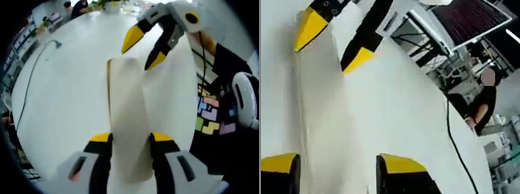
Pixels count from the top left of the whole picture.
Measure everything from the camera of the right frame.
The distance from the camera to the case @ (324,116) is 164 mm.
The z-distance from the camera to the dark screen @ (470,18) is 582 mm.
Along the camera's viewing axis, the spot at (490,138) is 2961 mm out.
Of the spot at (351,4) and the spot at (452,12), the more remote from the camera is the spot at (452,12).
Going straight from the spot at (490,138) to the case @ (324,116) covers 3455 mm.
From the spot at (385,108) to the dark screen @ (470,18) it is 489 mm.
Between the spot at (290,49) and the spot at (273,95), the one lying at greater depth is the spot at (290,49).
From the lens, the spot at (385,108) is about 322 mm away.
